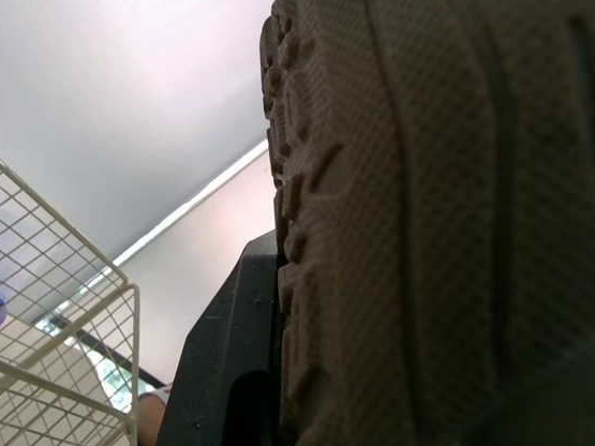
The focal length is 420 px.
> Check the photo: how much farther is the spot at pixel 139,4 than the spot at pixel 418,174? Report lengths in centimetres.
Around 67 cm, I think.
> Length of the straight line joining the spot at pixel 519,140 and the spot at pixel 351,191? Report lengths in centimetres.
Estimated: 2 cm.
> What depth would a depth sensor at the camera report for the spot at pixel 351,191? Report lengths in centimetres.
Somewhere near 6 cm.
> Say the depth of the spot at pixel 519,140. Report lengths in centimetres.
Estimated at 5 cm.
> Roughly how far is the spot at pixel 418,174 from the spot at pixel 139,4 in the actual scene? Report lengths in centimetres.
Around 83 cm, point to point.
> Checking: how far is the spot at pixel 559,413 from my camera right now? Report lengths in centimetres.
Approximately 6 cm.
